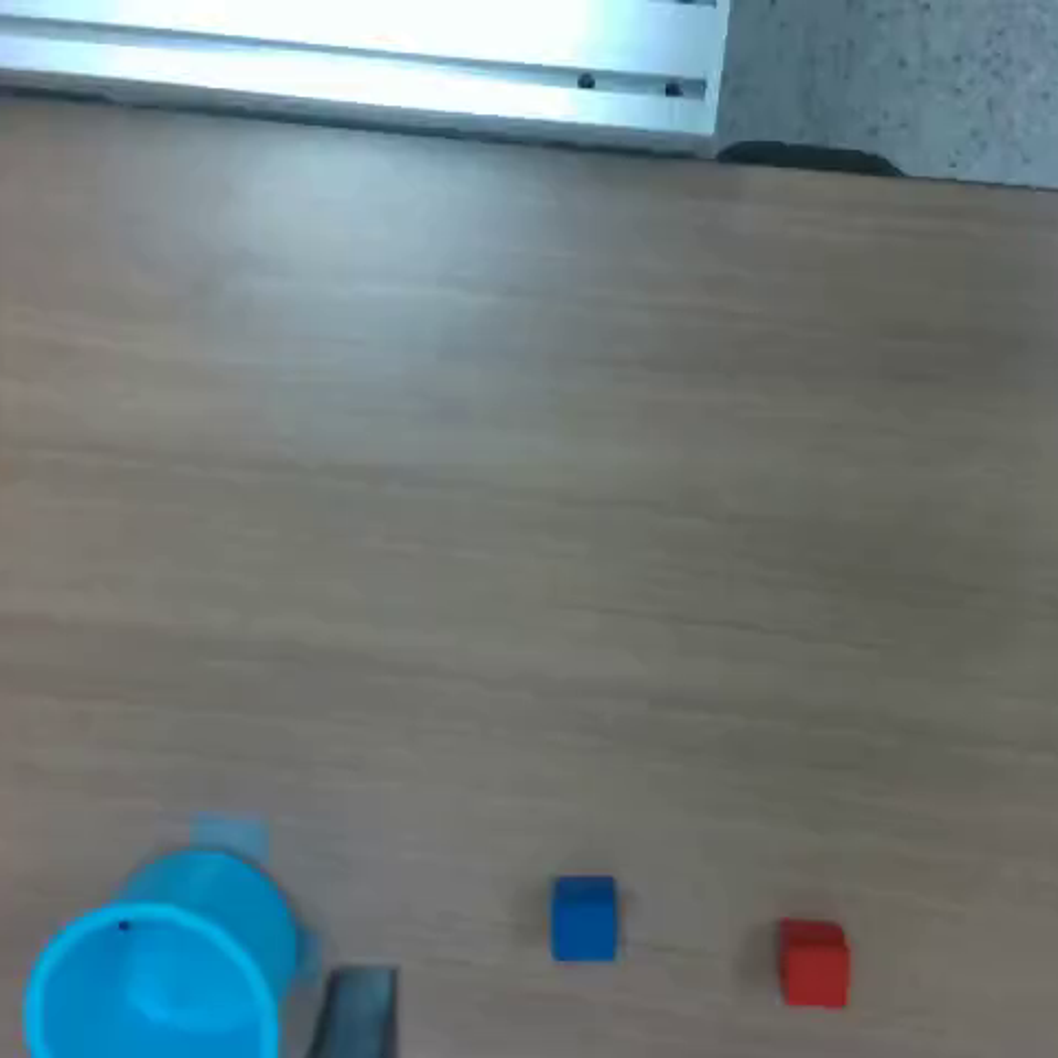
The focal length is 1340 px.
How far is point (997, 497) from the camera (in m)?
0.54
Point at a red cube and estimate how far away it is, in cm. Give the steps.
Location: (812, 946)
Edge pixels: (814, 922), (814, 1006)
Span in the image = 1006 - 922 = 84 px
True span ~ 3.3 cm
Distance from the camera = focal length * true span / span in the image = 1340 * 3.3 / 84 = 52.6 cm
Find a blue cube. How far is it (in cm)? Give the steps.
Location: (583, 902)
Edge pixels: (585, 878), (585, 959)
Span in the image = 959 - 878 = 81 px
True span ~ 3.3 cm
Distance from the camera = focal length * true span / span in the image = 1340 * 3.3 / 81 = 54.6 cm
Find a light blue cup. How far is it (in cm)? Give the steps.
Location: (181, 968)
Edge pixels: (42, 954), (298, 954)
Span in the image = 298 - 42 = 256 px
True span ~ 10.5 cm
Distance from the camera = focal length * true span / span in the image = 1340 * 10.5 / 256 = 55.0 cm
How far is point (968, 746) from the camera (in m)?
0.56
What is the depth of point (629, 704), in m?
0.56
